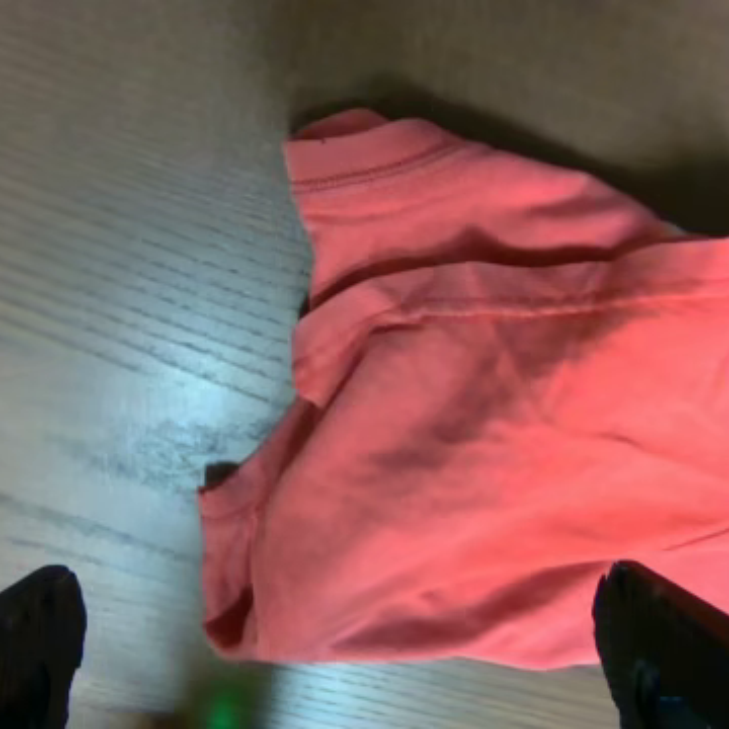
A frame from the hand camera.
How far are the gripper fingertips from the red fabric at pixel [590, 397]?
16.7 cm.
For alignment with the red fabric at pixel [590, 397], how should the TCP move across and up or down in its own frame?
Right 8.9 cm, then down 4.1 cm.
